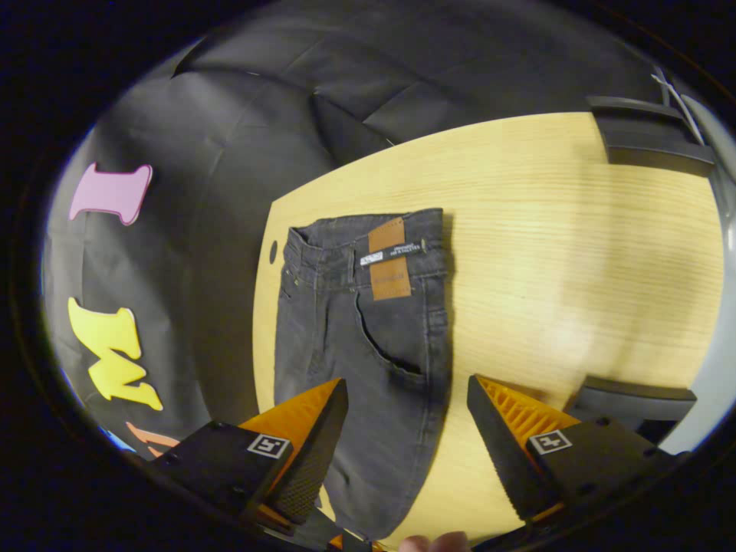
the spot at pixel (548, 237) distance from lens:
4.4 inches
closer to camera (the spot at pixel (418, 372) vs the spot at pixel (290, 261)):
The spot at pixel (418, 372)
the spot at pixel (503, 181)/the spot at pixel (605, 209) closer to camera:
The spot at pixel (605, 209)
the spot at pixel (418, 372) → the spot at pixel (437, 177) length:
6.9 inches
